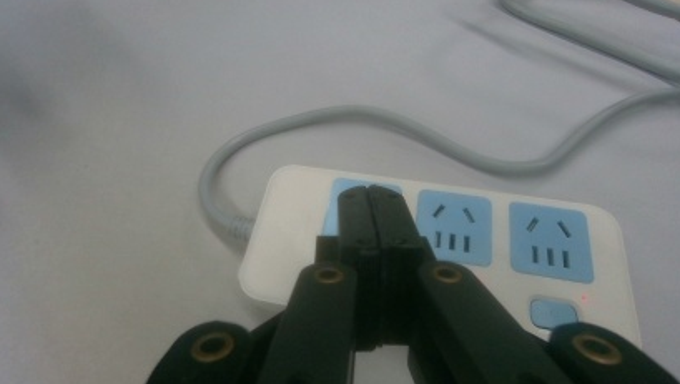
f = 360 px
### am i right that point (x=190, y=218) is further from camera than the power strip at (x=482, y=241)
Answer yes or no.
Yes

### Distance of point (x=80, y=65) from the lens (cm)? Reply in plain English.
Relative to the camera, point (x=80, y=65) sits at a depth of 27.7 cm.

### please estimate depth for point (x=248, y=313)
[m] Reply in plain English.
The estimated depth of point (x=248, y=313) from the camera is 0.182 m.

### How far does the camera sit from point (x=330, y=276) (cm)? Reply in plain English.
Relative to the camera, point (x=330, y=276) sits at a depth of 7.5 cm.

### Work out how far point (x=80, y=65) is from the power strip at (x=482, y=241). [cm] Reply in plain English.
The direct distance between point (x=80, y=65) and the power strip at (x=482, y=241) works out to 31.5 cm.

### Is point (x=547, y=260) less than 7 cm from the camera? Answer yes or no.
No

